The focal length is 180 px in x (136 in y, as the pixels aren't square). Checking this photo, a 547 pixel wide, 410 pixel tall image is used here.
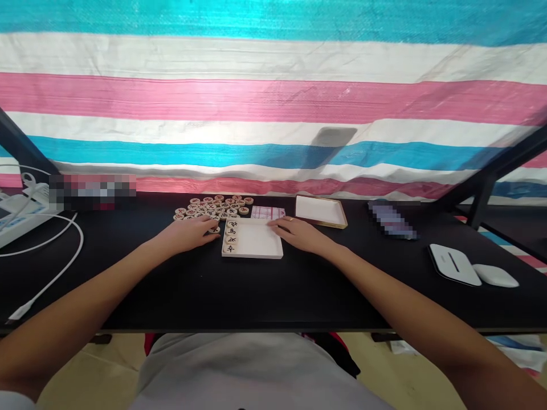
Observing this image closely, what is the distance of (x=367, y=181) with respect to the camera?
0.56 meters

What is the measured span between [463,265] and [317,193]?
0.35 m

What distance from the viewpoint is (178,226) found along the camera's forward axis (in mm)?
289

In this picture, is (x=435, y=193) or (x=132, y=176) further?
(x=435, y=193)

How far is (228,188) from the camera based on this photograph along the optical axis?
0.52m

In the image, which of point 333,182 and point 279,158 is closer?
point 279,158

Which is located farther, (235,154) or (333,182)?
(333,182)

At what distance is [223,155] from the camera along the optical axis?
1.287ft

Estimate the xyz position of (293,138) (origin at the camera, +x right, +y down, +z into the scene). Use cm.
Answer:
(3.6, -17.3, 36.9)

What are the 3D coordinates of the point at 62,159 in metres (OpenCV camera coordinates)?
(-0.485, -0.141, 0.336)

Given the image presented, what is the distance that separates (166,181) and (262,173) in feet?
0.86

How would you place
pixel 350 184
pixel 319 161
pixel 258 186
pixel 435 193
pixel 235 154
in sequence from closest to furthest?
1. pixel 235 154
2. pixel 319 161
3. pixel 258 186
4. pixel 350 184
5. pixel 435 193

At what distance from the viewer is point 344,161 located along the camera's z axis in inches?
18.71

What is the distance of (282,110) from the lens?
0.32m

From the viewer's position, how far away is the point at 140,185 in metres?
0.44

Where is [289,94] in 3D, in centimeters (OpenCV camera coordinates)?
(2.4, -23.5, 30.3)

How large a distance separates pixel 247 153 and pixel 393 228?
16.98 inches

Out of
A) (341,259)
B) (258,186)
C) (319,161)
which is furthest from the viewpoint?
(258,186)

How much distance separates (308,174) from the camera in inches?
19.27

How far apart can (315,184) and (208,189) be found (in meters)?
0.31

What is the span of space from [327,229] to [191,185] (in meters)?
0.39

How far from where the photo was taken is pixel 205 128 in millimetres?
318

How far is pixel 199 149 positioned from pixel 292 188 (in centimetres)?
28.8
